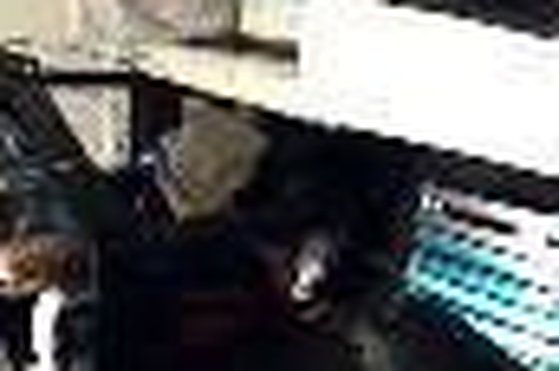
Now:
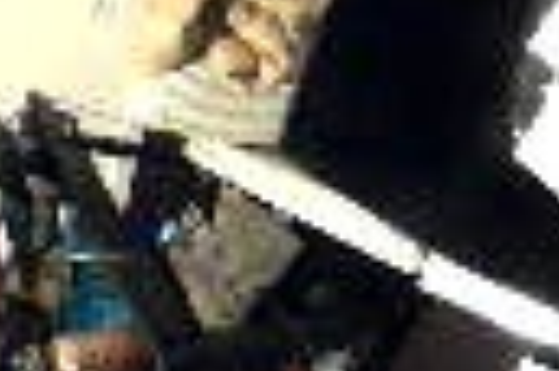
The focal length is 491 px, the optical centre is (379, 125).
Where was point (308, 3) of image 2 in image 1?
out of view
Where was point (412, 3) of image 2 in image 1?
out of view
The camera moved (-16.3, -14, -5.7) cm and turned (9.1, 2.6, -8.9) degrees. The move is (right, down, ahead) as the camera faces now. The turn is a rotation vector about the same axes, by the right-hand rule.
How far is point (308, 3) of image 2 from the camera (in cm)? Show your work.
In image 1: out of view, so can't triangulate
Depth by eye ≈ 102.7 cm
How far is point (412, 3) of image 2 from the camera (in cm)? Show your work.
In image 1: out of view, so can't triangulate
Depth by eye ≈ 39.6 cm
